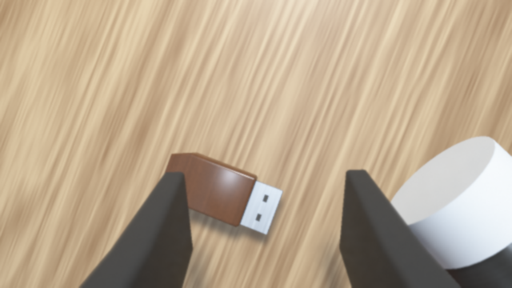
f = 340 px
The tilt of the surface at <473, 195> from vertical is 89 degrees.
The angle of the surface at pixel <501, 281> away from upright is 50 degrees.
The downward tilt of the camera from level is 85 degrees.
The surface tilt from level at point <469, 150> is 90 degrees.
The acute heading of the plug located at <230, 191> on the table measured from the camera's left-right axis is 21 degrees.
